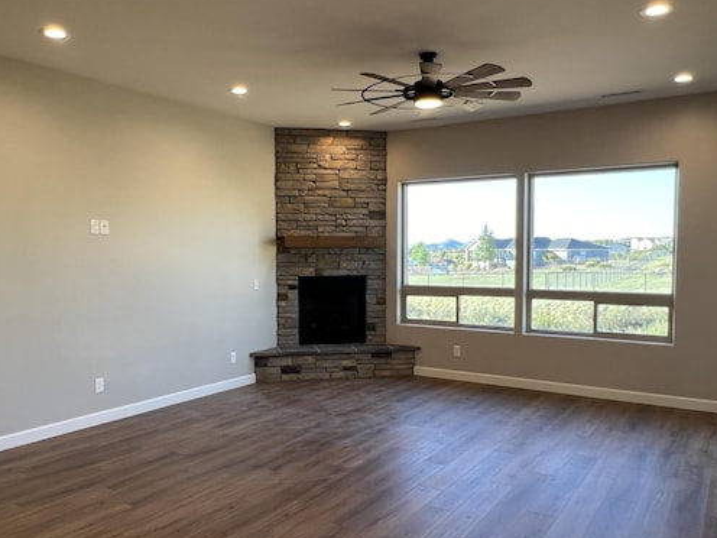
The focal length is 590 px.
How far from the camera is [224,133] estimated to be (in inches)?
242

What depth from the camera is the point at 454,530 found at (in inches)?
119

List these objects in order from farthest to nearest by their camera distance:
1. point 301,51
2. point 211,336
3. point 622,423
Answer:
point 211,336 > point 622,423 > point 301,51

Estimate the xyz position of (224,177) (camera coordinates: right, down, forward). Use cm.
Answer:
(-139, -95, 616)

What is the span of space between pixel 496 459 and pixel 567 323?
8.26 feet

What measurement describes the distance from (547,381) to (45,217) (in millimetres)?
4924

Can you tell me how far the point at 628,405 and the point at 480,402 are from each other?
1.36 metres

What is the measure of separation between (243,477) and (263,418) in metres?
1.36

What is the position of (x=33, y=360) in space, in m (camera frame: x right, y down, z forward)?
(-2.49, 0.70, 4.44)

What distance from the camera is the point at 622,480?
372cm

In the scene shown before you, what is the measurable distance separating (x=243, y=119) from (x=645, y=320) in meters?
4.53

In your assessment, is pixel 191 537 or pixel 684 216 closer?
pixel 191 537

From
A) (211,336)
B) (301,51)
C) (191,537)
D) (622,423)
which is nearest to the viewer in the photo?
(191,537)

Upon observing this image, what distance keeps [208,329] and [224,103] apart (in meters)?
2.22

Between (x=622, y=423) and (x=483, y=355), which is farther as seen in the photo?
(x=483, y=355)

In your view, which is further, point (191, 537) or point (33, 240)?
point (33, 240)

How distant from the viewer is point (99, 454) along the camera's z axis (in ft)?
13.6

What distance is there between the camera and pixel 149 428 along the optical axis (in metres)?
4.77

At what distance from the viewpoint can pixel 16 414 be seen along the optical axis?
14.2 feet

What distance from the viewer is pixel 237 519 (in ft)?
10.2

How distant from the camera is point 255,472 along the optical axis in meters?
3.82

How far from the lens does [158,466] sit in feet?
12.8

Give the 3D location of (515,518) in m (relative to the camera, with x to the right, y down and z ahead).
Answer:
(0.84, 1.34, 3.17)
